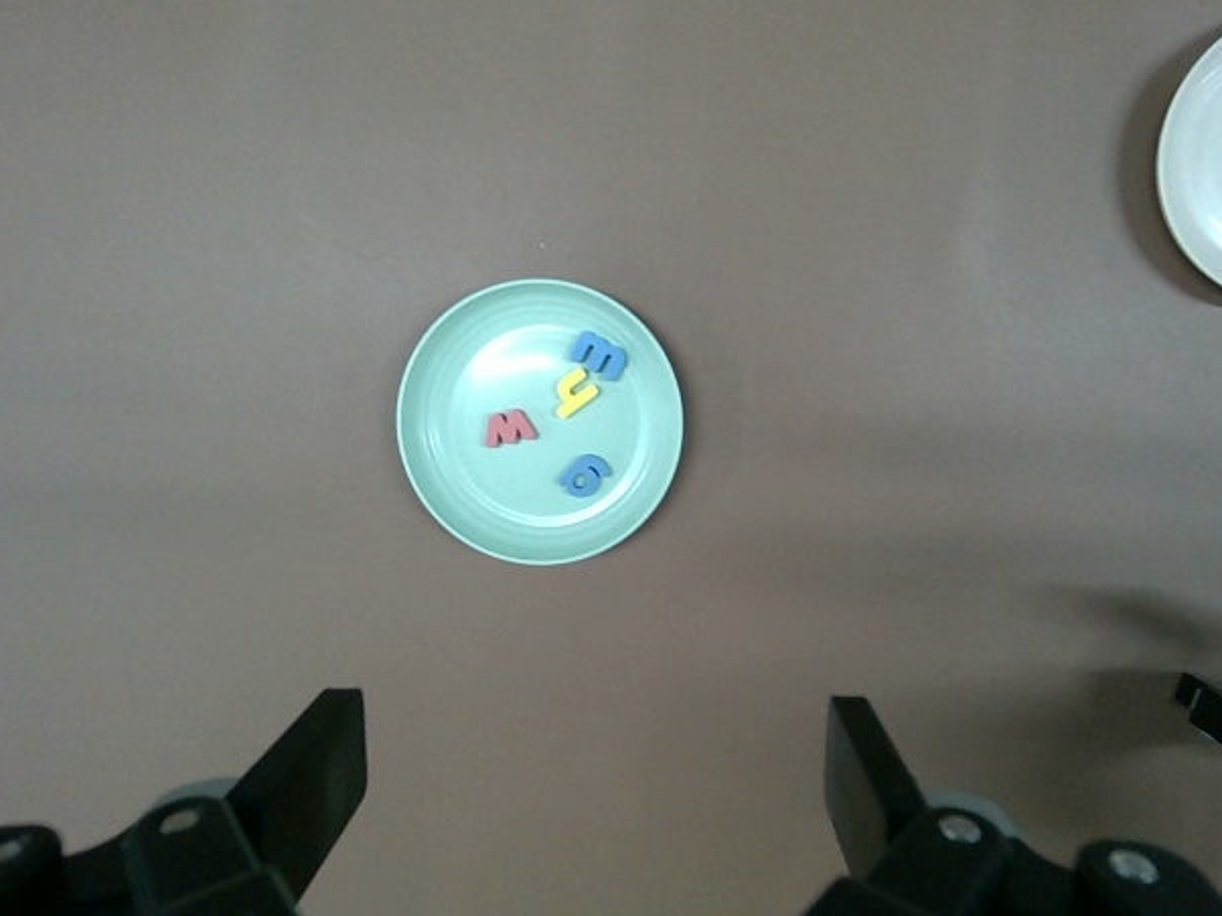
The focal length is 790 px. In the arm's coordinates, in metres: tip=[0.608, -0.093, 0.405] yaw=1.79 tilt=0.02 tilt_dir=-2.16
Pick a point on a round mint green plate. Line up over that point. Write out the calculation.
Round mint green plate: at (507, 485)
Going straight down, the gripper lands at: (642, 486)
Gap right in the picture ≈ -0.099 m
Gap up in the picture ≈ 0.001 m
Picture right, in the arm's axes = (cos(yaw), sin(yaw)) = (cos(1.79), sin(1.79)) = (-0.217, 0.976)
Picture up, in the arm's axes = (-sin(yaw), cos(yaw)) = (-0.976, -0.217)
Move = gap right × picture right + gap up × picture up = -0.099 × (-0.217, 0.976) + 0.001 × (-0.976, -0.217) = (0.021, -0.097) m
Goal = tip + move = (0.608, -0.093) + (0.021, -0.097) = (0.629, -0.190) m
Length of the move = √(0.021² + (-0.097)²) = 0.099 m
Already lined up (within 0.02 m)? 0.099 ≥ 0.02, so no
